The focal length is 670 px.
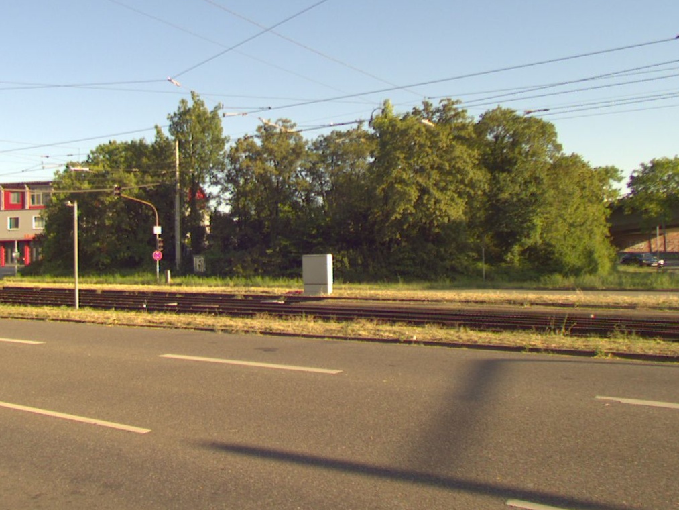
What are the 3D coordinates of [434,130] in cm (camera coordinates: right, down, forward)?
(562, -737, 4245)

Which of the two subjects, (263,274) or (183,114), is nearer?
(263,274)

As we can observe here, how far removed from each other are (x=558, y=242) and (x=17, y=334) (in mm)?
38175

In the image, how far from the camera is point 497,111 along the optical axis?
4517 cm

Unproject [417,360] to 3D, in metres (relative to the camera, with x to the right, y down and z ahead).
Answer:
(1.06, 1.46, 9.89)

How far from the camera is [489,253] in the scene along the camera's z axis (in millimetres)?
47296

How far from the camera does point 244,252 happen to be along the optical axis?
52084mm

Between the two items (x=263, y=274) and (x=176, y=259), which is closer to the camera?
(x=263, y=274)

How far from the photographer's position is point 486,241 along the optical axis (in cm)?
4921

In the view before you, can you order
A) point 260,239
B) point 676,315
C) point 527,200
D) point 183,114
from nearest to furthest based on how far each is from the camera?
point 676,315 → point 527,200 → point 260,239 → point 183,114

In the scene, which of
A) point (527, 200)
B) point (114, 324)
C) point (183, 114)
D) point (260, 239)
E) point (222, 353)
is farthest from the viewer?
point (183, 114)

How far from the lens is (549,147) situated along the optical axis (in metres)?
47.3

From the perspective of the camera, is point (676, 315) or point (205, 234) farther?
point (205, 234)

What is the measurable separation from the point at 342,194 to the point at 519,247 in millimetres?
12390

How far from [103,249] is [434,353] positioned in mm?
47877

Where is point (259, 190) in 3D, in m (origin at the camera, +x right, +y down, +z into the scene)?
(-5.73, -4.51, 47.44)

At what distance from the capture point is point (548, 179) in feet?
154

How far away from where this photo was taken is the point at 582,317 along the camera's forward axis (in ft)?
61.6

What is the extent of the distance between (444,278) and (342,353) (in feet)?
107

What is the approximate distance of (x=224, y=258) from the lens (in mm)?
49610

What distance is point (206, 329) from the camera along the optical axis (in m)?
13.9

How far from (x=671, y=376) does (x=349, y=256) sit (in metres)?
36.6

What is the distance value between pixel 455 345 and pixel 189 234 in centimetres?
4490
